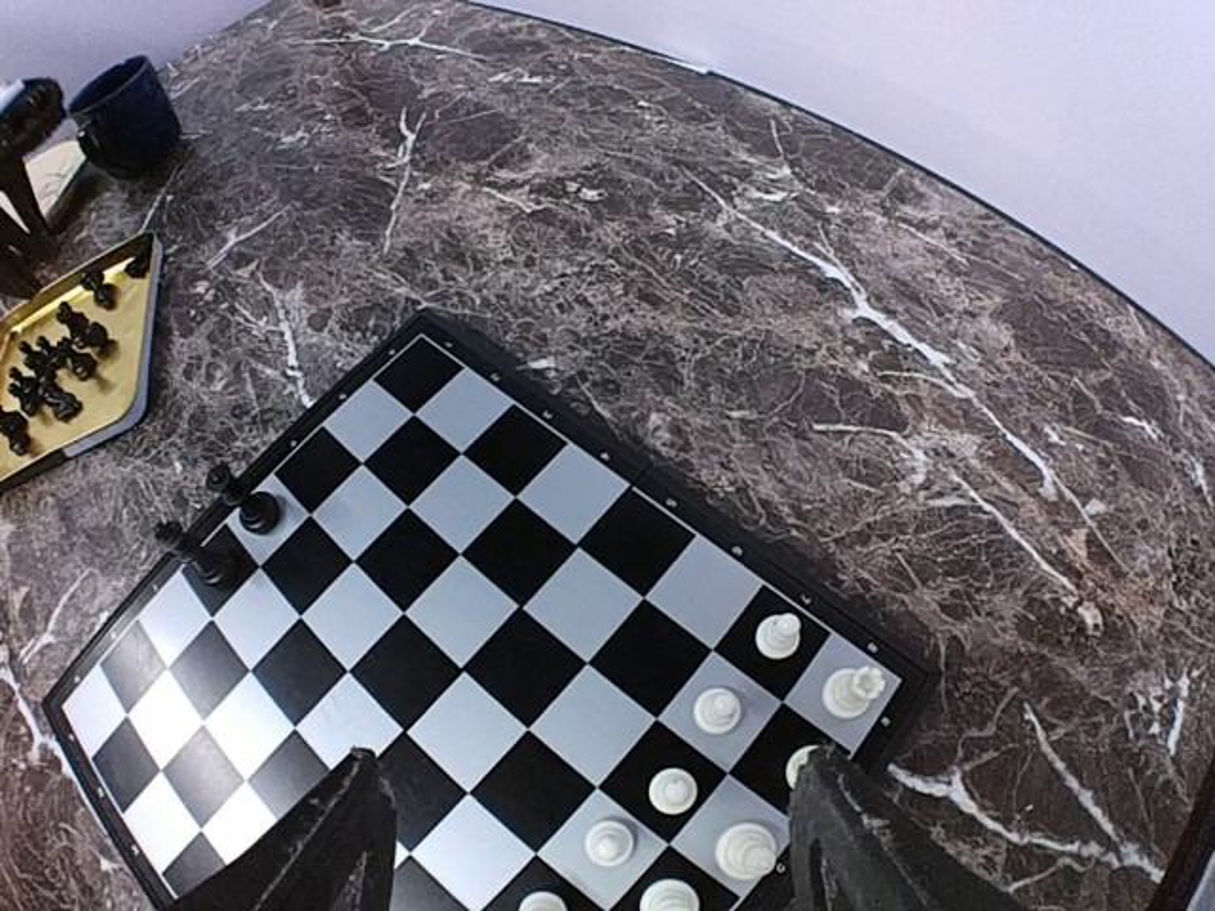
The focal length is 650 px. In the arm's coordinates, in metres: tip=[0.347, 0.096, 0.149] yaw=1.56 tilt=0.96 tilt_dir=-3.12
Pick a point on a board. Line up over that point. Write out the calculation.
Board: at (483, 598)
Going straight down, the gripper lands at: (611, 790)
Gap right in the picture ≈ -0.047 m
Gap up in the picture ≈ 0.069 m
Picture right, in the arm's axes = (cos(yaw), sin(yaw)) = (cos(1.56), sin(1.56)) = (0.011, 1.000)
Picture up, in the arm's axes = (-sin(yaw), cos(yaw)) = (-1.000, 0.011)
Move = gap right · picture right + gap up · picture up = -0.047 · (0.011, 1.000) + 0.069 · (-1.000, 0.011) = (-0.070, -0.046) m
Target = tip + move = (0.347, 0.096) + (-0.070, -0.046) = (0.277, 0.050) m
Distance to move = √((-0.070)² + (-0.046)²) = 0.084 m
Lined up before moving (within 0.02 m)? 0.084 ≥ 0.02, so no
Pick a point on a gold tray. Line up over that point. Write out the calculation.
Gold tray: at (111, 397)
Going straight down, the gripper lands at: (611, 790)
Gap right in the picture ≈ -0.301 m
Gap up in the picture ≈ 0.191 m
Picture right, in the arm's axes = (cos(yaw), sin(yaw)) = (cos(1.56), sin(1.56)) = (0.011, 1.000)
Picture up, in the arm's axes = (-sin(yaw), cos(yaw)) = (-1.000, 0.011)
Move = gap right · picture right + gap up · picture up = -0.301 · (0.011, 1.000) + 0.191 · (-1.000, 0.011) = (-0.194, -0.299) m
Target = tip + move = (0.347, 0.096) + (-0.194, -0.299) = (0.153, -0.203) m
Distance to move = √((-0.194)² + (-0.299)²) = 0.356 m
Lined up before moving (within 0.02 m)? 0.356 ≥ 0.02, so no
